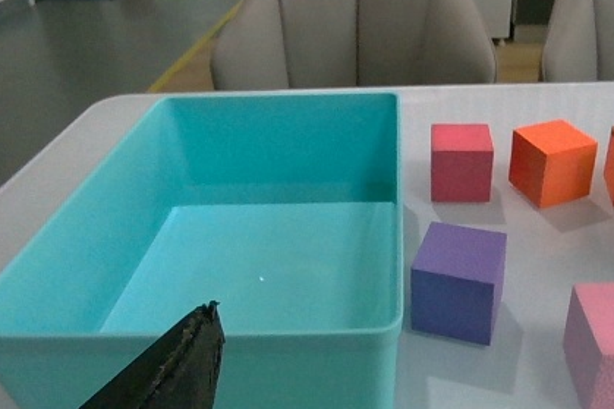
[request] Which horizontal direction does the turquoise bin at (254, 203) take toward the purple cube at (456, 282) in this image, right or left?
1: right
2: left
[reply] 1
[request] Does sliding the purple cube at (456, 282) across to the turquoise bin at (254, 203) bring it closer to the camera or take it farther from the camera?
1: closer
2: farther
[reply] 2
[request] Up or down: where is the purple cube at (456, 282) in the image relative to the turquoise bin at (254, 203)?
1: up
2: down
[reply] 2
[request] The purple cube at (456, 282) wider than 30 mm?
1: No
2: Yes
[reply] 2
